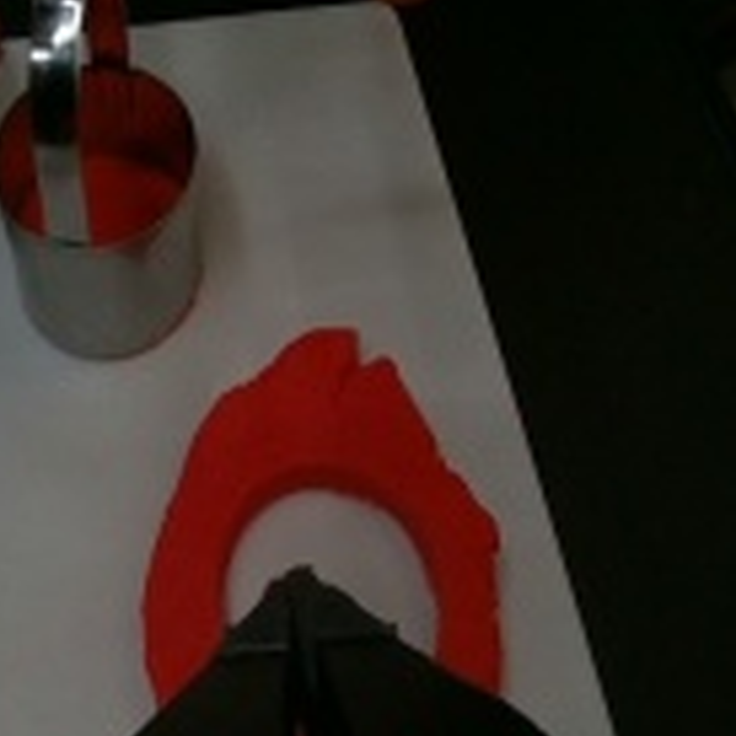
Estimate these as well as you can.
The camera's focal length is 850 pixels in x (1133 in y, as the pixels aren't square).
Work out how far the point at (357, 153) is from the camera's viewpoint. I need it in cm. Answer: 28.8 cm
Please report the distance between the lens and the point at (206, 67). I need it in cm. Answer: 29.7 cm
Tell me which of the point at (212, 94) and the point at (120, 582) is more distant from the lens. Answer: The point at (212, 94)
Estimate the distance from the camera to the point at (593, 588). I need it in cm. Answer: 22.9 cm
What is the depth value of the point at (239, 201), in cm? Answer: 27.2 cm
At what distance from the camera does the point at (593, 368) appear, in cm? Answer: 26.2 cm
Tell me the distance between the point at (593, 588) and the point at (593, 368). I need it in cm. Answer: 5.5 cm
